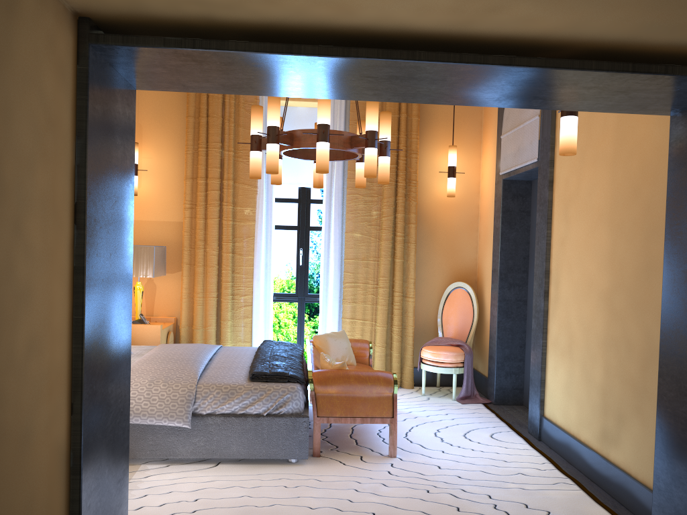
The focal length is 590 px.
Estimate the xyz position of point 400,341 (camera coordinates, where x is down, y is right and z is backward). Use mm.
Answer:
(752, 602, -6238)

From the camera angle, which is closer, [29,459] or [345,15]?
[29,459]

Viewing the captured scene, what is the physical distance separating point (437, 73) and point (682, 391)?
1.77 m

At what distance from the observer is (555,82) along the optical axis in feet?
7.54

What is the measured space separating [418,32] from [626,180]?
2.08 meters

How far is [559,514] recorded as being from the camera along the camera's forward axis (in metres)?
3.29

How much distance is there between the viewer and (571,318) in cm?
422

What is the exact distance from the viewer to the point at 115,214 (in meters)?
2.36

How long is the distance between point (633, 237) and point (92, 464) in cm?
304

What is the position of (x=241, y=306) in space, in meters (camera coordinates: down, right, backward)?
(0.38, -1.05, -6.17)

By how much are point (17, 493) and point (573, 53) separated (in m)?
2.36

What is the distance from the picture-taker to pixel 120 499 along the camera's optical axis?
8.32ft

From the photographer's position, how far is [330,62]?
84.2 inches

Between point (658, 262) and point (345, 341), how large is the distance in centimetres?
283

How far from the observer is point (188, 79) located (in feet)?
7.92

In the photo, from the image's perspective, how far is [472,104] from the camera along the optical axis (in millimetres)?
2686

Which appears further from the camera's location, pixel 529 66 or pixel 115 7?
pixel 529 66

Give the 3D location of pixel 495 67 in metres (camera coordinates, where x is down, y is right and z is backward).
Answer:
(-0.73, 0.55, -2.14)

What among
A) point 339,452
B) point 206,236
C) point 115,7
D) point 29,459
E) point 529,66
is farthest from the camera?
point 206,236

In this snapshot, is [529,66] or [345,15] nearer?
[345,15]

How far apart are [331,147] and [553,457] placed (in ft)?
8.91

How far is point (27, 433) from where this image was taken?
5.67 ft

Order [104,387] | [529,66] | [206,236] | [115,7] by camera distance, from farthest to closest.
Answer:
[206,236] > [104,387] > [529,66] > [115,7]
